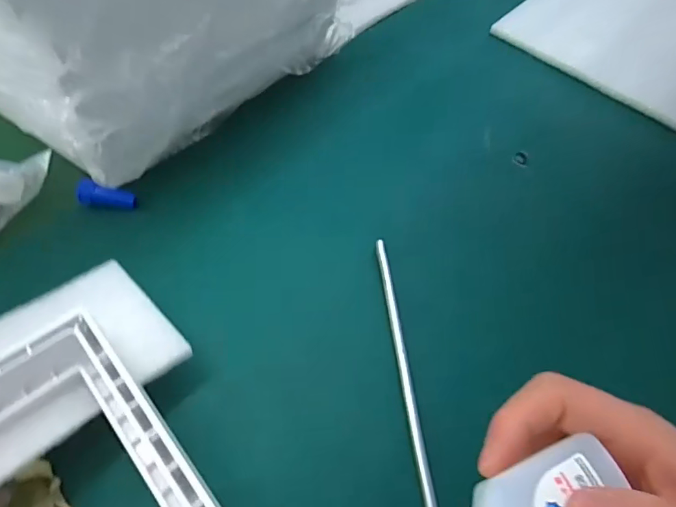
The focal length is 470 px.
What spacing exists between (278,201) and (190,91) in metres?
0.106

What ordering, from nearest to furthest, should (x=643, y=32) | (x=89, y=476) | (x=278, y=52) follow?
(x=89, y=476) → (x=278, y=52) → (x=643, y=32)

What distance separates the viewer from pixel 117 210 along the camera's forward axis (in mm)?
376

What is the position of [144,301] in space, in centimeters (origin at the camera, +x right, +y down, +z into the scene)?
(-11.9, 3.0, 30.1)

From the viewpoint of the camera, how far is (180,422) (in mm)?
287

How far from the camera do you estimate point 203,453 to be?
11.00 inches

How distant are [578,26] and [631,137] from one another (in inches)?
6.51

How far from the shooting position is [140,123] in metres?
0.351

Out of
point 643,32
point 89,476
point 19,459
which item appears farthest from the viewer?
point 643,32

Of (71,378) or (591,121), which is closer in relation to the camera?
(71,378)

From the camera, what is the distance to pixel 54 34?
0.279m

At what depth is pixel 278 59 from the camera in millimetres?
427

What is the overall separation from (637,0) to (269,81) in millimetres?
448

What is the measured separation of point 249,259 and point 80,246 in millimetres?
121

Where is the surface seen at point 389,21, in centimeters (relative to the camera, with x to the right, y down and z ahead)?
(5.7, -25.2, 51.3)

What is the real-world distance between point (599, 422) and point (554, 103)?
0.374 metres

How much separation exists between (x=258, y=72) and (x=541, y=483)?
0.379m

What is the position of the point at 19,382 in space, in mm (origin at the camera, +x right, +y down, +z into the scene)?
(-164, 67, 255)

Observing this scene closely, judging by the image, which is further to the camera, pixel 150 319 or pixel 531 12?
pixel 531 12

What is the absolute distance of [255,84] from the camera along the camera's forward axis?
42.7 centimetres

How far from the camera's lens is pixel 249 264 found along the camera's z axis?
1.213ft

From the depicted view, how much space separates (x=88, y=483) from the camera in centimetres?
27.2
